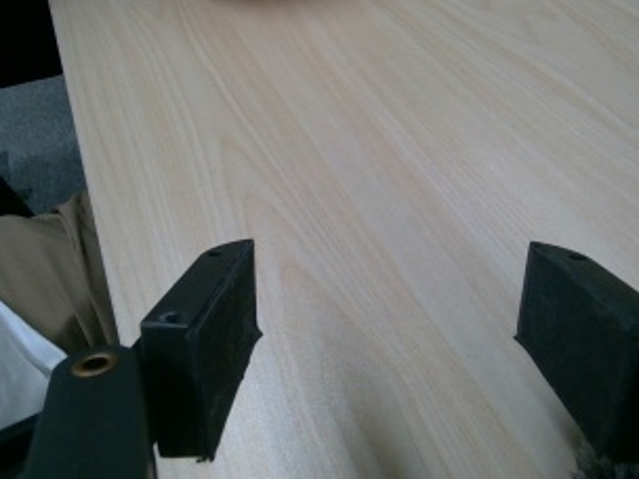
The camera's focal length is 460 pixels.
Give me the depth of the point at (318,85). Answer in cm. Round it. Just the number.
24

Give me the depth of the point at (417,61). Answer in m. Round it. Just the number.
0.24

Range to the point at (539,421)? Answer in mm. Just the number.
135

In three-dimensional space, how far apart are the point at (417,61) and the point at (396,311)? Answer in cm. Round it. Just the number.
14

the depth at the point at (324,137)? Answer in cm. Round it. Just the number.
22

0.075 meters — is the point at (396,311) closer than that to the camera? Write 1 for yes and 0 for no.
0

